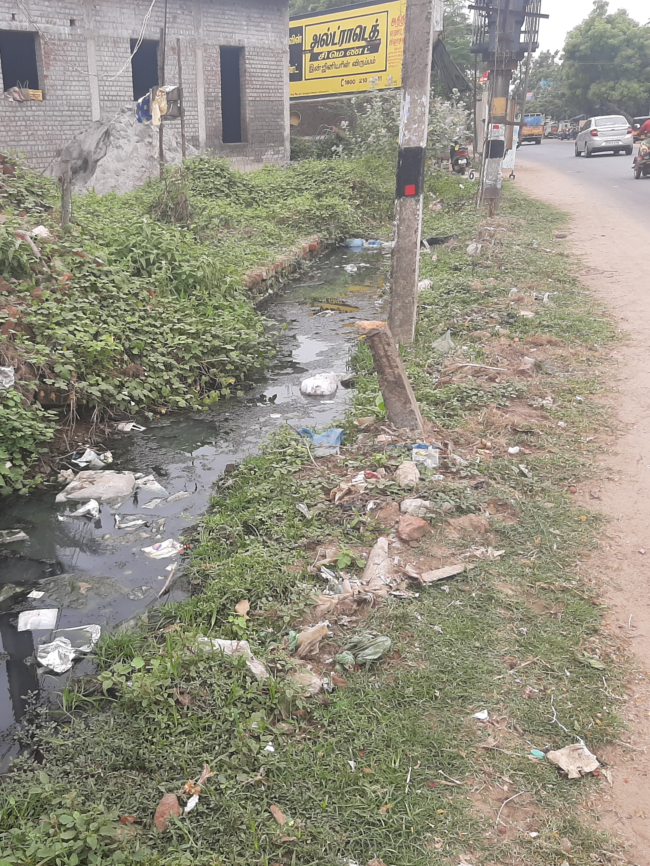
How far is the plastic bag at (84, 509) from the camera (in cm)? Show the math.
Endpoints: (69, 512), (99, 516)
Real size ≈ 14.0 cm
Size in the image = √((99 − 69)² + (516 − 512)²) = 30 px
Focal length ≈ 870 px
Distance = focal length × real size ÷ size in the image = 870 × 14.0 ÷ 30 = 406.0 cm
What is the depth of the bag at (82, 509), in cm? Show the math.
Endpoints: (69, 512), (100, 516)
Real size ≈ 13.9 cm
Size in the image = √((100 − 69)² + (516 − 512)²) = 31 px
Distance = focal length × real size ÷ size in the image = 870 × 13.9 ÷ 31 = 390.1 cm
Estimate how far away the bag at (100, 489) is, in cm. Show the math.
Endpoints: (64, 487), (133, 490)
Real size ≈ 33.4 cm
Size in the image = √((133 − 64)² + (490 − 487)²) = 69 px
Distance = focal length × real size ÷ size in the image = 870 × 33.4 ÷ 69 = 421.1 cm
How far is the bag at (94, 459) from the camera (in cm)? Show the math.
Endpoints: (74, 458), (113, 461)
Real size ≈ 20.6 cm
Size in the image = √((113 − 74)² + (461 − 458)²) = 39 px
Distance = focal length × real size ÷ size in the image = 870 × 20.6 ÷ 39 = 459.5 cm
